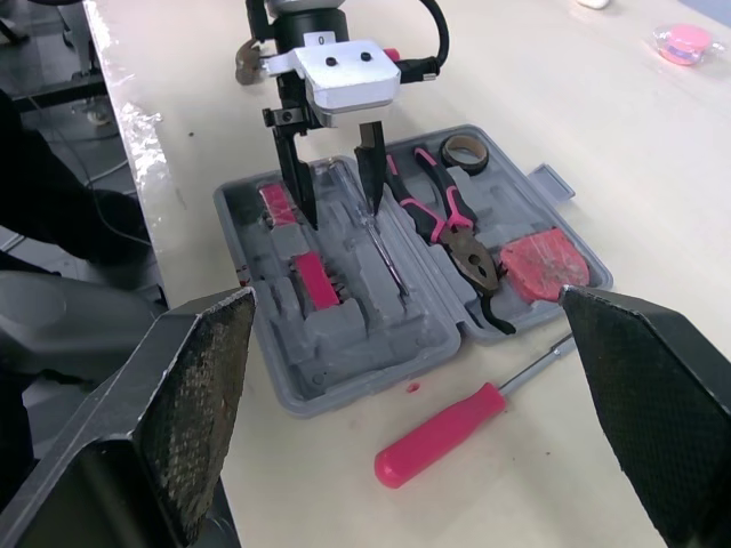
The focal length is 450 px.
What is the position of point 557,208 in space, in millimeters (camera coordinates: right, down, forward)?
(162, -56, 376)

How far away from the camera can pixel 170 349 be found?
6.5 cm

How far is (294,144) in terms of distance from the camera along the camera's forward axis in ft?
0.99

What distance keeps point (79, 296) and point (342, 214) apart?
26.7 centimetres

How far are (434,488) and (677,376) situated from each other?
0.21 meters

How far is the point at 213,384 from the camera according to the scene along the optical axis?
0.07 meters

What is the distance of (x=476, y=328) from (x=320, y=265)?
11.4cm

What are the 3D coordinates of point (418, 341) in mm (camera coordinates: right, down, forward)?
(34, 43, 290)

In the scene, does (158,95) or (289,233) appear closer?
(289,233)

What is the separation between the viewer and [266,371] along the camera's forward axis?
281 millimetres

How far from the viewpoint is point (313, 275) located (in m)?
0.31

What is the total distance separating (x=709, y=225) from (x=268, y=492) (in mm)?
408

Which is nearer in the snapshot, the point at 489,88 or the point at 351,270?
the point at 351,270

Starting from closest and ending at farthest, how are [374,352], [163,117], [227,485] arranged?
[227,485] → [374,352] → [163,117]

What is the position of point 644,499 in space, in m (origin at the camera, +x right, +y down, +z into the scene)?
(0.046, 0.037, 0.073)

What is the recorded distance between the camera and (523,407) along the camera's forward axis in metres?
0.28

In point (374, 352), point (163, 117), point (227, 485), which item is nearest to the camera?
point (227, 485)

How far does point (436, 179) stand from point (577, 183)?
13.6 centimetres

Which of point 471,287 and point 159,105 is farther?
point 159,105

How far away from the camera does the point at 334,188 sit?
362mm

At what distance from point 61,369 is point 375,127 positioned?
347mm

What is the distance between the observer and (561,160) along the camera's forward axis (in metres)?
0.42

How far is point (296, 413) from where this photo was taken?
10.15 inches
